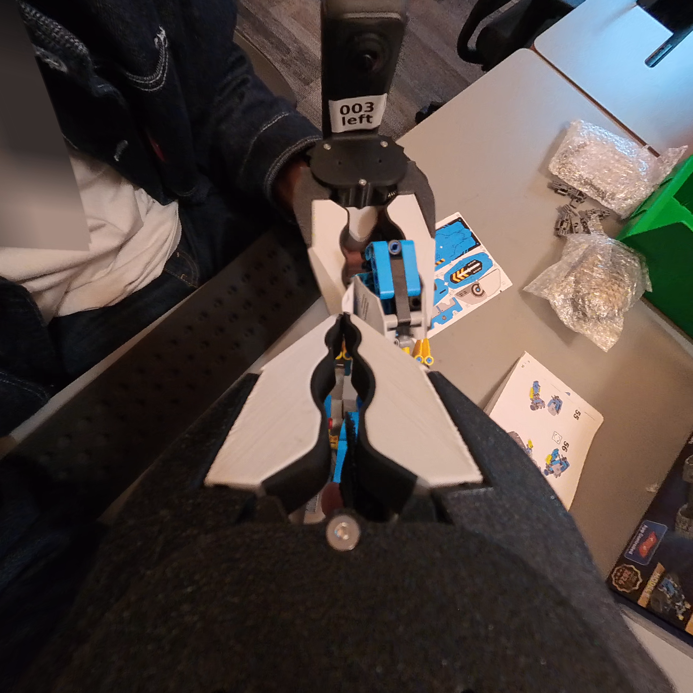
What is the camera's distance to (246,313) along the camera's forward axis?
33.2 centimetres

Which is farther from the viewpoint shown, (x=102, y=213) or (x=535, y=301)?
(x=535, y=301)

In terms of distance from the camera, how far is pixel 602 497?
354mm

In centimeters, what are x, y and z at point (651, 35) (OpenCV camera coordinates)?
(57.0, -58.0, 54.3)

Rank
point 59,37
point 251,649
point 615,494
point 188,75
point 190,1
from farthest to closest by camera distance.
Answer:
point 615,494 → point 188,75 → point 190,1 → point 59,37 → point 251,649

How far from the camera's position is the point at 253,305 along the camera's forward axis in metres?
0.335

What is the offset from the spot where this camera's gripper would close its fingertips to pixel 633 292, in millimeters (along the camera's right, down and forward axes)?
(374, -55, 226)

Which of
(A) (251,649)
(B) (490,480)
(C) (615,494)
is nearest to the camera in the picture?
(A) (251,649)

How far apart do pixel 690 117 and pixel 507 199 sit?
41.0 centimetres

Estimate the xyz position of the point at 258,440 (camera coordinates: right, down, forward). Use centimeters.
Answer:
(-2.2, 2.4, 7.3)

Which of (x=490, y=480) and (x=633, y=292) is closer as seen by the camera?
(x=490, y=480)

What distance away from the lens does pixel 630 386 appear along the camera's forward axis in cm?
39.0

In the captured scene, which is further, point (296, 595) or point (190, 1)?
point (190, 1)

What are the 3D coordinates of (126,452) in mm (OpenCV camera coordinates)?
(-220, 106, 291)

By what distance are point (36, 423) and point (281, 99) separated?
435 mm

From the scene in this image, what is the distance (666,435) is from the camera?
38.0 centimetres

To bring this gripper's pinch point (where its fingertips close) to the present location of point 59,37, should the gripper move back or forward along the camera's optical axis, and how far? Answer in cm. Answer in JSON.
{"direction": "forward", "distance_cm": 2.9}

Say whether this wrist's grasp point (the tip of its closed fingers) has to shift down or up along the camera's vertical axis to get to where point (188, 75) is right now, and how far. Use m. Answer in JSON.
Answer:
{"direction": "up", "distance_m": 0.241}

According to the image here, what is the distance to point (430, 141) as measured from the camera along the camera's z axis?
44.1 cm

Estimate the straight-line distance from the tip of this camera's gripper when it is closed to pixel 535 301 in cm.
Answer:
36.5

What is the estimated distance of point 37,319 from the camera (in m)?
0.293

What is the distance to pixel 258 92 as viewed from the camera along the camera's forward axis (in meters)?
0.325

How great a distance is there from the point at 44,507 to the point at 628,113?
36.86 inches

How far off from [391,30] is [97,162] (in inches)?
12.47

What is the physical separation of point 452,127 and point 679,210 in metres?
0.377

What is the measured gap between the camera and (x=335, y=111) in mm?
200

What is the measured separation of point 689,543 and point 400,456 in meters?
0.445
